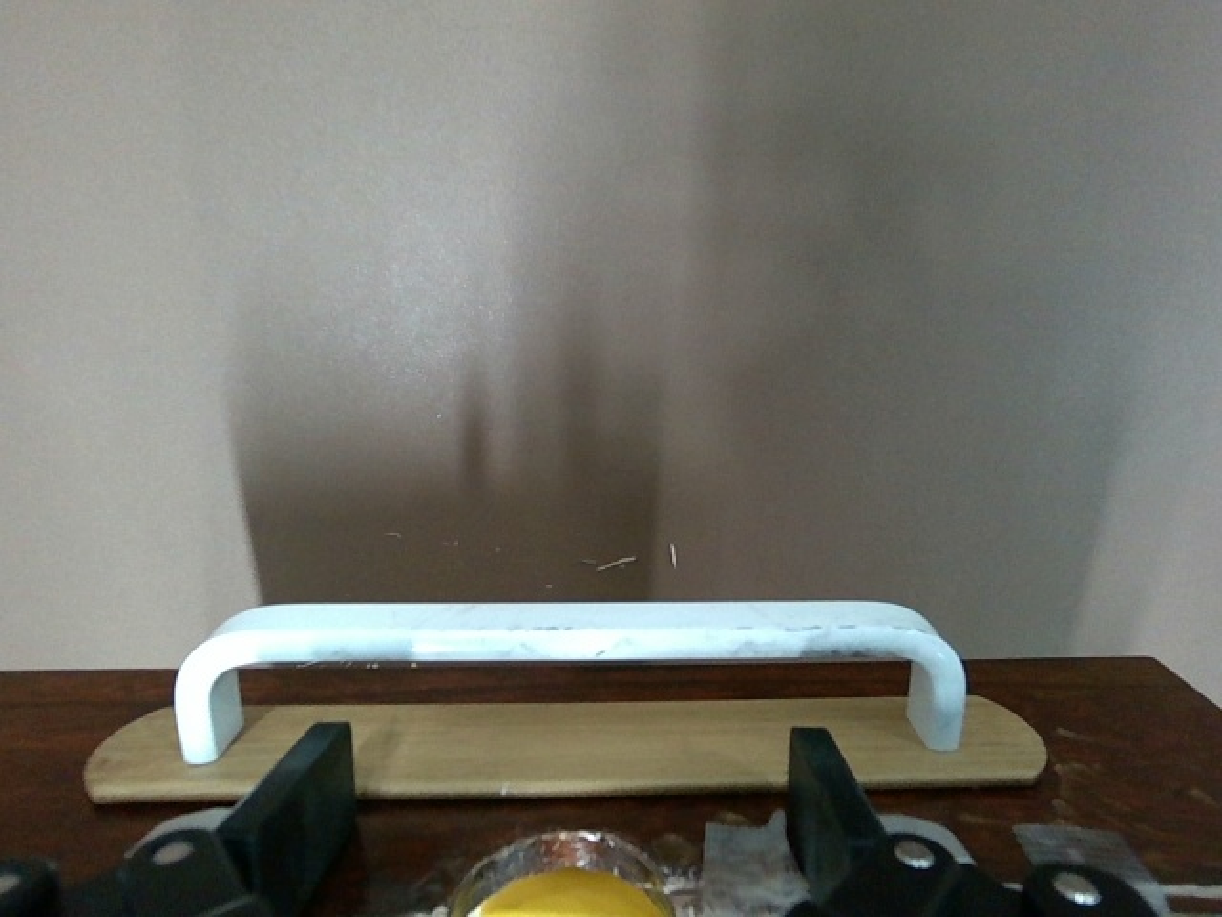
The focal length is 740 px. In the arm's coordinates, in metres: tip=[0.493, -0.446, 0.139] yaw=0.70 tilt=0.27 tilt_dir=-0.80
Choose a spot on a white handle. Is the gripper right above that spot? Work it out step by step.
White handle: pixel (573, 633)
Going straight down, the gripper lands at: (570, 746)
Offset right in the picture ≈ 0.002 m
Offset up in the picture ≈ 0.029 m
Picture right, in the arm's axes = (cos(yaw), sin(yaw)) = (cos(0.70), sin(0.70)) = (0.765, 0.644)
Picture up, in the arm's axes = (-sin(yaw), cos(yaw)) = (-0.644, 0.765)
Move = offset right × picture right + offset up × picture up = 0.002 × (0.765, 0.644) + 0.029 × (-0.644, 0.765) = (-0.017, 0.023) m
Goal = tip + move = (0.493, -0.446) + (-0.017, 0.023) = (0.476, -0.423) m
Distance to move = √((-0.017)² + 0.023²) = 0.029 m
Lined up (within 0.02 m)? 0.029 ≥ 0.02, so no
